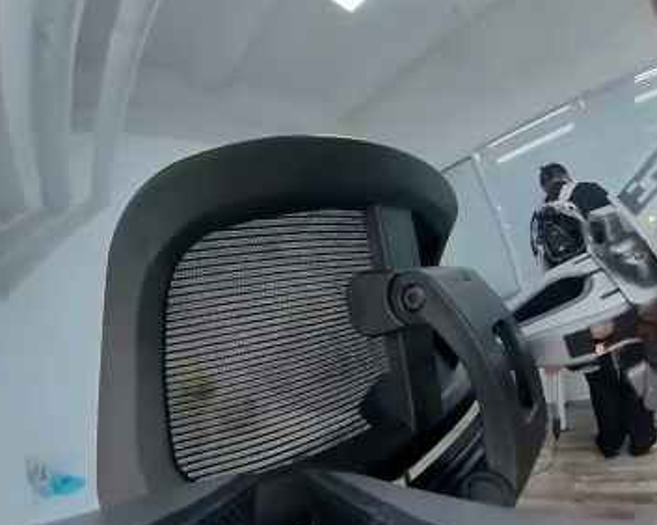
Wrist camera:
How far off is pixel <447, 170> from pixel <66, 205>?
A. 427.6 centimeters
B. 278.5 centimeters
B
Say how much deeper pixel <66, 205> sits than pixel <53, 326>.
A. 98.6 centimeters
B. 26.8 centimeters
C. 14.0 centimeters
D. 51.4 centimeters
C
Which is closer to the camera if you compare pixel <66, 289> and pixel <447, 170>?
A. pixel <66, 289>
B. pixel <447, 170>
A
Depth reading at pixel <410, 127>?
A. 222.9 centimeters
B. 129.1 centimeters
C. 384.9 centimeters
A
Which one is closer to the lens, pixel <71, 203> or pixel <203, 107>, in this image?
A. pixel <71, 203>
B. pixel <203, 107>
A
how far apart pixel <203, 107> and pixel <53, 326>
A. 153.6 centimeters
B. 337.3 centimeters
A
